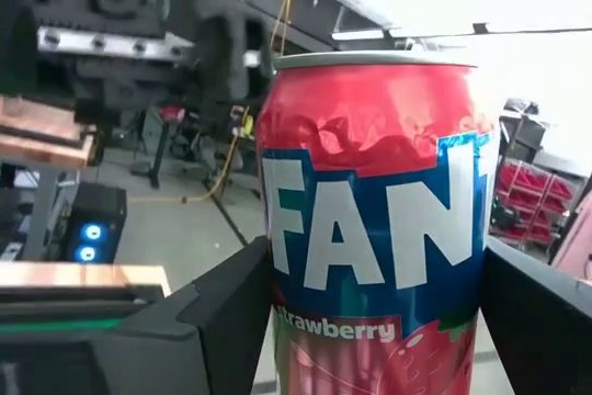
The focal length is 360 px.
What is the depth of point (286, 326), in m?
0.092
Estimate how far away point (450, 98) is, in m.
0.078
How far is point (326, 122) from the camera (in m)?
0.075
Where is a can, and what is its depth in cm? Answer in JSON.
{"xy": [377, 143], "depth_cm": 7.4}
